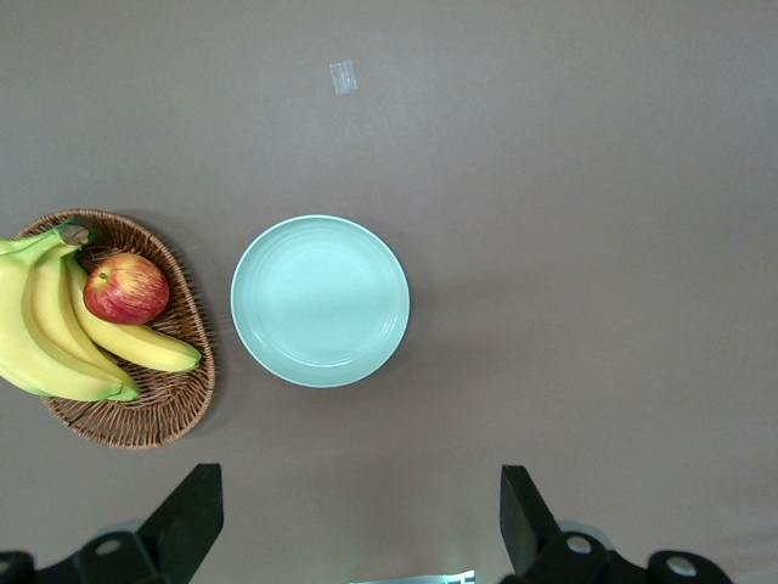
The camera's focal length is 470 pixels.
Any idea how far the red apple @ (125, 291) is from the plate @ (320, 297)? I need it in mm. 198
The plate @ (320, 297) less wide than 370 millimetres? yes
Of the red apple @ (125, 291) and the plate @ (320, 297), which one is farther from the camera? plate
